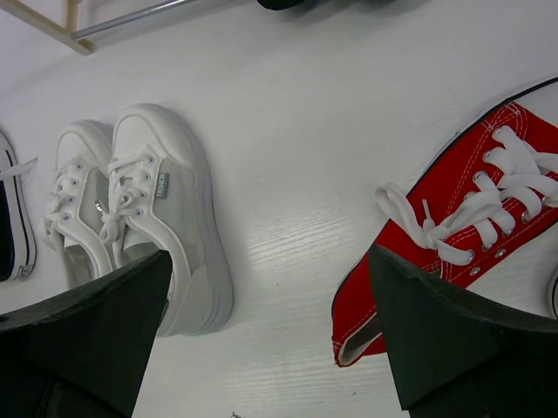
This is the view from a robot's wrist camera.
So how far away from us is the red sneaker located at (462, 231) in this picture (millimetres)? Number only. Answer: 199
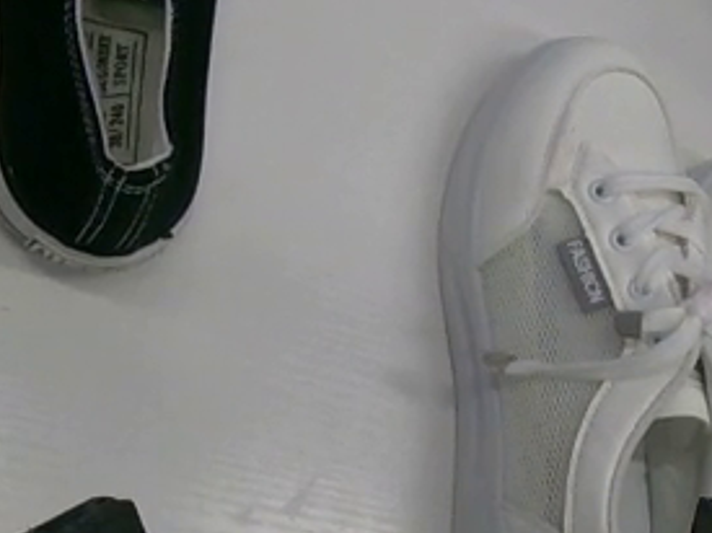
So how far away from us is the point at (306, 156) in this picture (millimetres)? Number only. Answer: 368
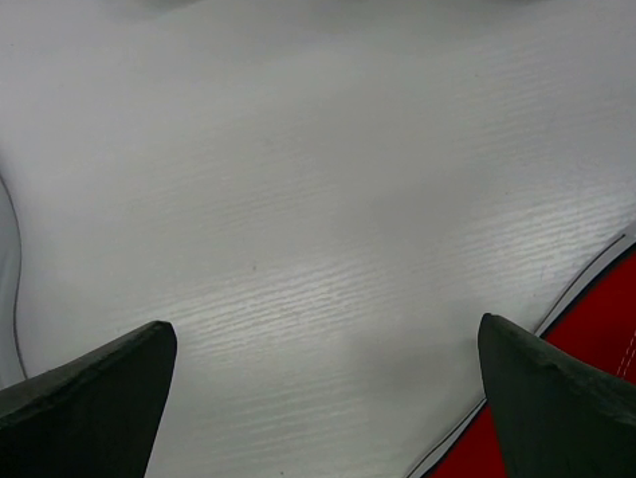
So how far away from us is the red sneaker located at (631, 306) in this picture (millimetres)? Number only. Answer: 196
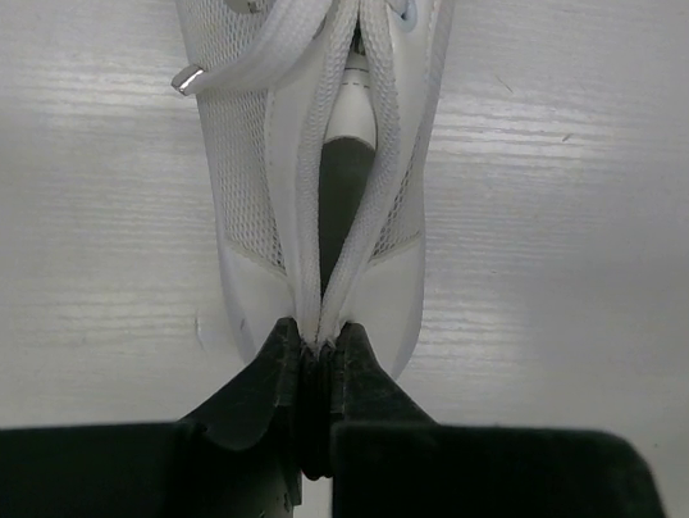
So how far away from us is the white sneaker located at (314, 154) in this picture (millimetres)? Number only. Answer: 111
